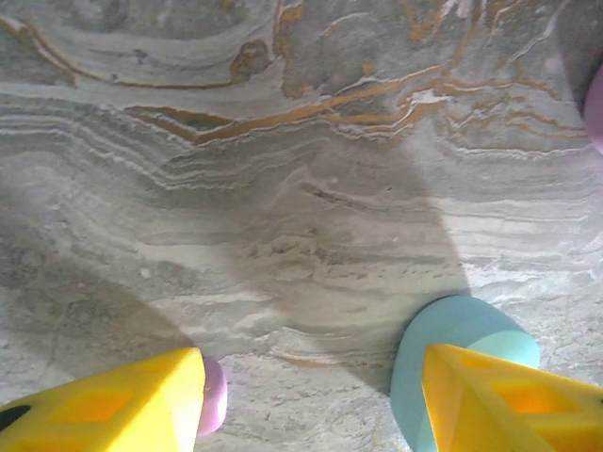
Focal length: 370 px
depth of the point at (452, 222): 11 cm
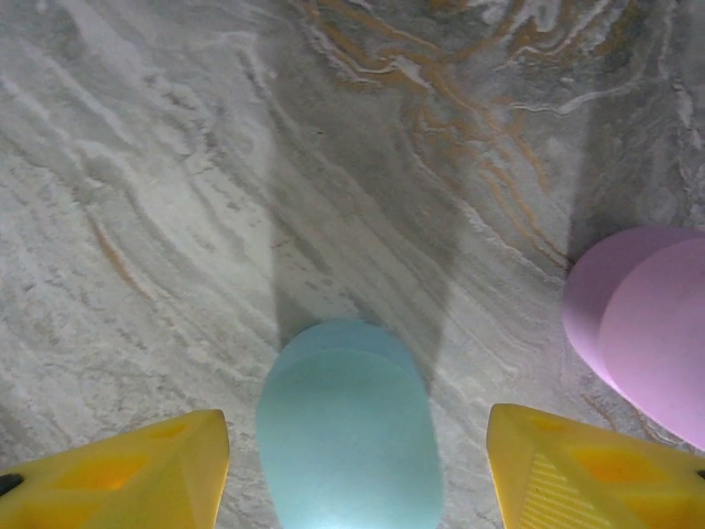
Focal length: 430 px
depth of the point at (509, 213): 11 cm
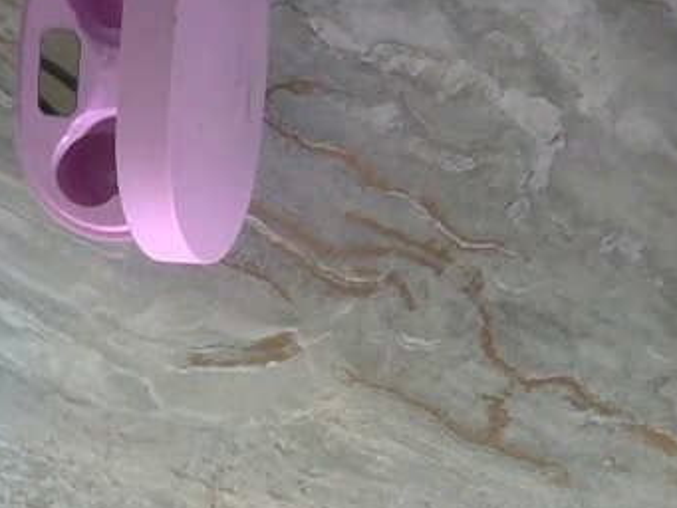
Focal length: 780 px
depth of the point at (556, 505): 15 cm
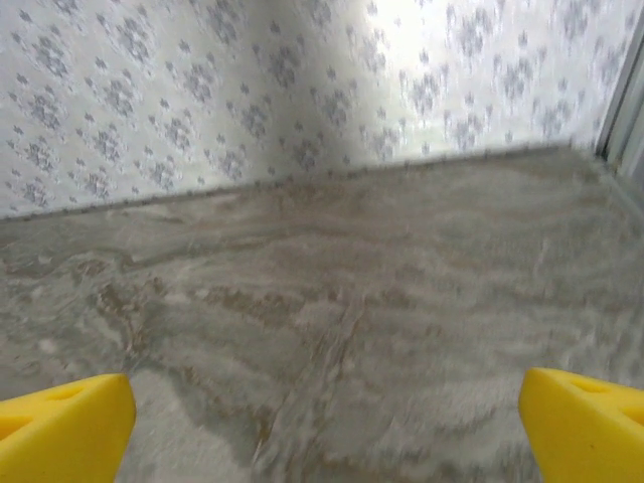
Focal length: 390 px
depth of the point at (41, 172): 62 cm
